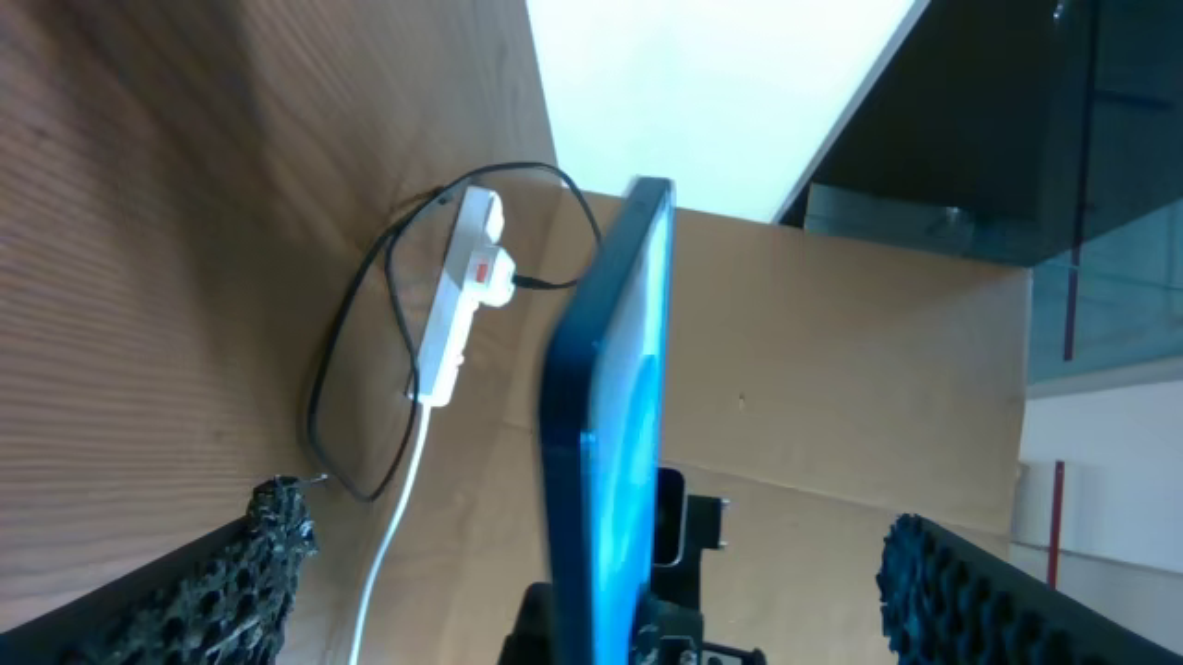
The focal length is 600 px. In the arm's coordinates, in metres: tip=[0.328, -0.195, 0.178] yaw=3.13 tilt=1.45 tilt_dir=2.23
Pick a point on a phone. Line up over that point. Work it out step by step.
Phone: at (605, 407)
Going straight down, the gripper lands at: (589, 545)
Offset right in the picture ~ 0.021 m
Offset up in the picture ~ 0.011 m
Picture right, in the arm's axes = (cos(yaw), sin(yaw)) = (cos(3.13), sin(3.13)) = (-1.000, 0.012)
Picture up, in the arm's axes = (-sin(yaw), cos(yaw)) = (-0.012, -1.000)
Move = offset right * picture right + offset up * picture up = 0.021 * (-1.000, 0.012) + 0.011 * (-0.012, -1.000) = (-0.021, -0.011) m
New position = tip + move = (0.328, -0.195) + (-0.021, -0.011) = (0.307, -0.206) m
Distance to move = sqrt((-0.021)**2 + (-0.011)**2) = 0.024 m
Lined up before moving (within 0.02 m)? 0.024 >= 0.02, so no
